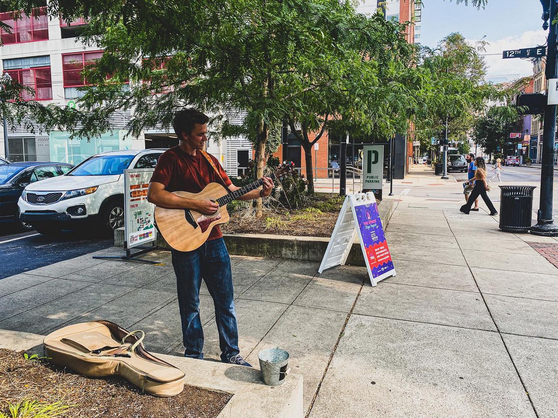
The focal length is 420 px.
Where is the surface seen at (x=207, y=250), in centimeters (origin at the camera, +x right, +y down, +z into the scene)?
(-56, 32, 334)

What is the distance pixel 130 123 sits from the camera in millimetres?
9141

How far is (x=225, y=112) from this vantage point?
10.4 m

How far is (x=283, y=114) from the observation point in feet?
21.8

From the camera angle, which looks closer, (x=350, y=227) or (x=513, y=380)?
(x=513, y=380)

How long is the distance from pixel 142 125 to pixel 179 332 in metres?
6.15

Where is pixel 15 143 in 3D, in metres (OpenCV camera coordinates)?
(-21.00, -5.25, 33.81)

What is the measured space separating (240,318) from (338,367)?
1355mm

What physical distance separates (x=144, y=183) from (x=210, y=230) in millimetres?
4459

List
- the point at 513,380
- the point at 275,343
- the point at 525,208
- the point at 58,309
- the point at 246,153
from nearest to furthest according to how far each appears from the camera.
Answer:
the point at 513,380
the point at 275,343
the point at 58,309
the point at 525,208
the point at 246,153

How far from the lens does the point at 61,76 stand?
3181 centimetres

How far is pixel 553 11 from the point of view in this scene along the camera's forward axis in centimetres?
871

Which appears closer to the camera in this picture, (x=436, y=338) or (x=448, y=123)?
(x=436, y=338)

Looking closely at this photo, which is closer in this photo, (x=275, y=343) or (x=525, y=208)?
(x=275, y=343)

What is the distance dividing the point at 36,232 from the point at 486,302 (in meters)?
9.66

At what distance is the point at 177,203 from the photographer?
10.5 ft

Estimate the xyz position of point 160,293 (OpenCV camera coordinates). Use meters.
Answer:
(-1.49, 1.06, 5.36)

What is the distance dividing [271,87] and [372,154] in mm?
4305

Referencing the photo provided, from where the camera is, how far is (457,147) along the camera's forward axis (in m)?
52.9

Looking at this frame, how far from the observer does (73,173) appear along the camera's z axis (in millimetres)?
9805

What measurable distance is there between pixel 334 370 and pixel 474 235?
6750 mm

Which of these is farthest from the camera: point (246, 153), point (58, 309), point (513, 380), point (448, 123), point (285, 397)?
point (448, 123)

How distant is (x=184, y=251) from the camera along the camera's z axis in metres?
3.23
